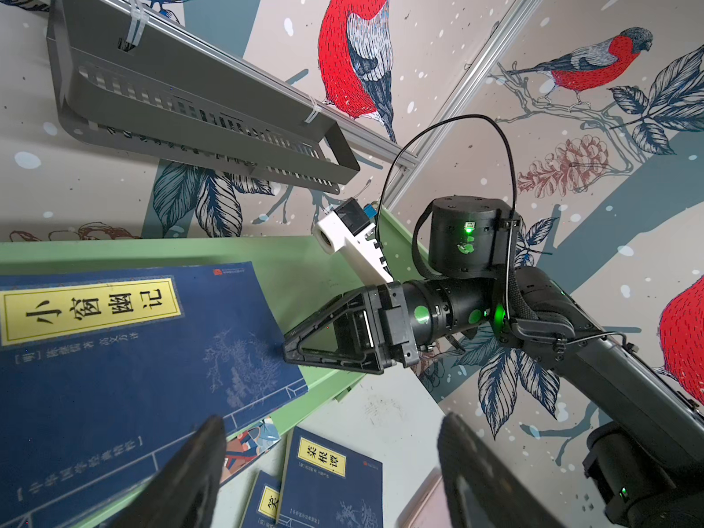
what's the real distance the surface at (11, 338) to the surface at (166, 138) 21.4 centimetres
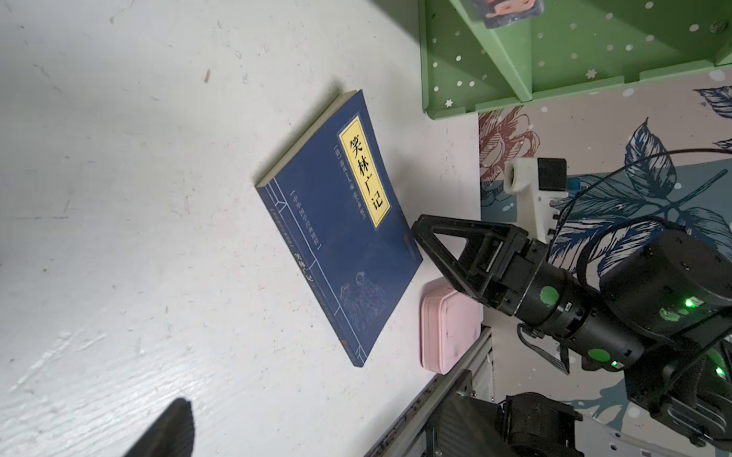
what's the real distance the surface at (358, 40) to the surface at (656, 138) 61.4 centimetres
